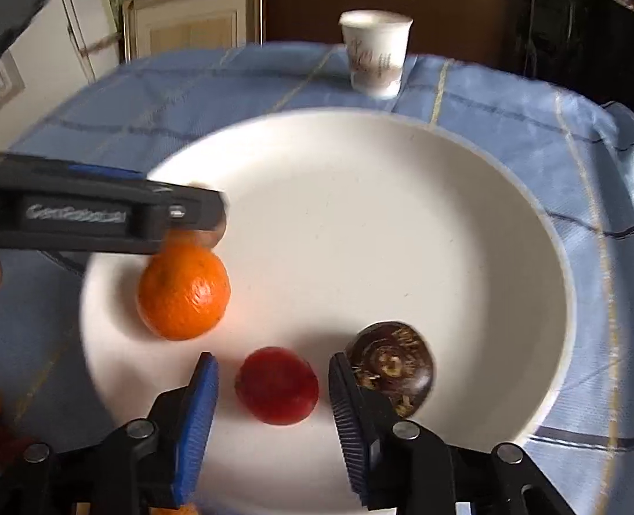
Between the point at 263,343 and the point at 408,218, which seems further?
the point at 408,218

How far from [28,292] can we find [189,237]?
0.518ft

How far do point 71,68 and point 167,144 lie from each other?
4.179 feet

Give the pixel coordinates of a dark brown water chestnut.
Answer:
(391,364)

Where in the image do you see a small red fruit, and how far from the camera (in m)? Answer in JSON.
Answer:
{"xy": [277, 386], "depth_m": 0.126}

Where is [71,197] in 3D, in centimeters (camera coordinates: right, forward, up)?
(-6.3, 7.7, 1.7)

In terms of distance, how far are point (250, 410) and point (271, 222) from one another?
12.4 cm

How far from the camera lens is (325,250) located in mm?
208

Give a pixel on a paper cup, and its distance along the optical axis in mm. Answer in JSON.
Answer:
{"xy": [376, 50], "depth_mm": 309}

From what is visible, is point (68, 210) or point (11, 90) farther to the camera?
point (11, 90)

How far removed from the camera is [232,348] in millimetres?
166

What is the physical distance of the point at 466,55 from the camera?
37.14 inches

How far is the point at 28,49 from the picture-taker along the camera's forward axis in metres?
0.81

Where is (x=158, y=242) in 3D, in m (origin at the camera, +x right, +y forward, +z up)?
(-0.046, 0.098, 0.005)

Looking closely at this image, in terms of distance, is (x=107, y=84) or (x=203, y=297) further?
(x=107, y=84)

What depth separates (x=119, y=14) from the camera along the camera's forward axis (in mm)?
1104

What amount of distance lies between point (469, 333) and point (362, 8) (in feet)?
3.78

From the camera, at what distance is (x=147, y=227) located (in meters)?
0.09

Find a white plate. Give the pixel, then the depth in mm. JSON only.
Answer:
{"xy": [388, 179], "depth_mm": 241}

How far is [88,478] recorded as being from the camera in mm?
56

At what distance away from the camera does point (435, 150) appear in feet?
0.77
